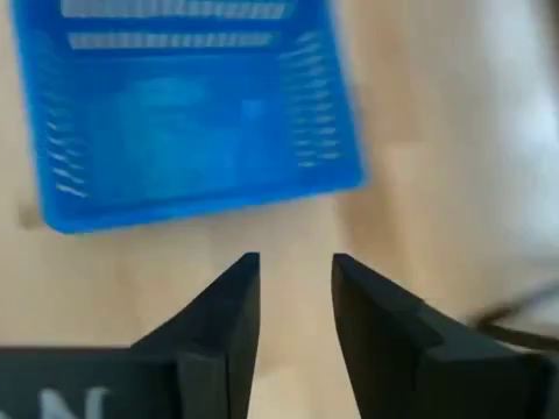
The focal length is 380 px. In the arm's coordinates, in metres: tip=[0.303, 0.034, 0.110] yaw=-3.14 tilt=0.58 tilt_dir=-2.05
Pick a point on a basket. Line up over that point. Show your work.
Basket: at (190, 111)
Spot straight below the gripper: (218, 270)
Gap right in the picture ~ -0.021 m
Gap up in the picture ~ 0.096 m
Picture right, in the arm's axes = (cos(yaw), sin(yaw)) = (cos(-3.14), sin(-3.14)) = (-1.000, -0.002)
Picture up, in the arm's axes = (-sin(yaw), cos(yaw)) = (0.002, -1.000)
Move = gap right * picture right + gap up * picture up = -0.021 * (-1.000, -0.002) + 0.096 * (0.002, -1.000) = (0.021, -0.096) m
Target = tip + move = (0.303, 0.034) + (0.021, -0.096) = (0.324, -0.062) m
Length of the move = sqrt(0.021**2 + (-0.096)**2) = 0.098 m
Already lined up (within 0.02 m)? 0.098 >= 0.02, so no
